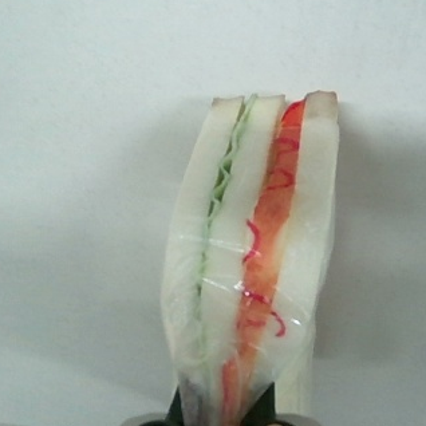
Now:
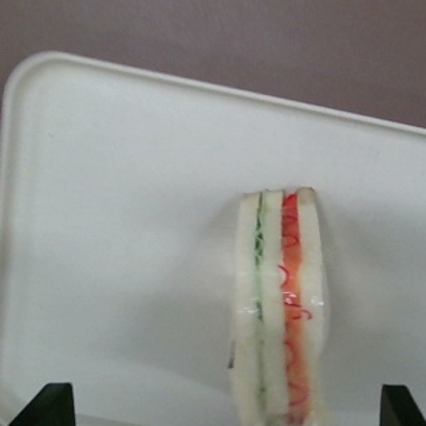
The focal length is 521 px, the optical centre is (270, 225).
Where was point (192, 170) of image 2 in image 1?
[123, 53]
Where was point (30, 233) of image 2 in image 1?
out of view
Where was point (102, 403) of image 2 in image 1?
[39, 410]
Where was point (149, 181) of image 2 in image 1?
[58, 76]
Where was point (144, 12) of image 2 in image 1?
out of view
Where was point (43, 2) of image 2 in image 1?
out of view
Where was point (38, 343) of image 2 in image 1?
out of view
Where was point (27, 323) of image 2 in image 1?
out of view
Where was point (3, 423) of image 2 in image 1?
out of view
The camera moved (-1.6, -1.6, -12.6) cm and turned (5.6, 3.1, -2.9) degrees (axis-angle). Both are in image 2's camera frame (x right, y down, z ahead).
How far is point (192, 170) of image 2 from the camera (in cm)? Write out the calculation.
In image 1: (123, 53)
Lens distortion: small
With the camera's turn undone = (123, 53) rotated by (-5.6, -3.1, 2.9) degrees = (104, 98)
Shift in x = 104 - 192 = -88 px
Pixels from centre = 104 - 270 = -166 px
Depth = (focal length * move right - pixels from centre * move ahead) / shift = (521 * (-1.6) - (-166) * (-12.6)) / (-88) = (-833.6 - 2091.6) / (-88) = -2925.2 / (-88) = 33.2 cm
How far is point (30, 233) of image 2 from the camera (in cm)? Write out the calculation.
In image 1: out of view, so can't triangulate
Depth by eye ~ 34.3 cm
